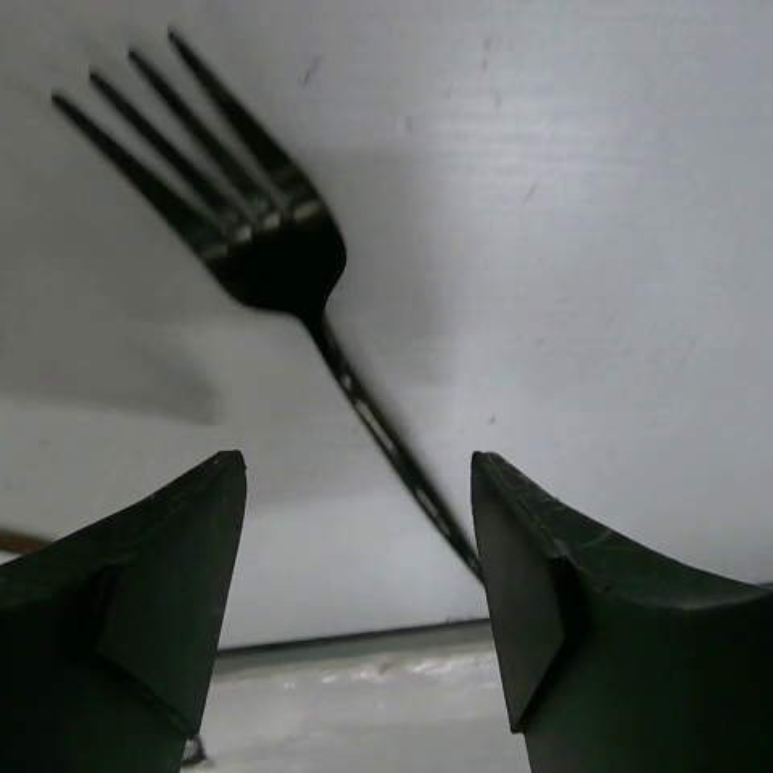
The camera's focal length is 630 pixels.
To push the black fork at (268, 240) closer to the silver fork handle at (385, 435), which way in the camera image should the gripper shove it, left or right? right
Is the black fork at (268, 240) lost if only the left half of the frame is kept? no
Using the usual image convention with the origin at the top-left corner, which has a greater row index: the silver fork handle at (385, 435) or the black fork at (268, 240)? the silver fork handle
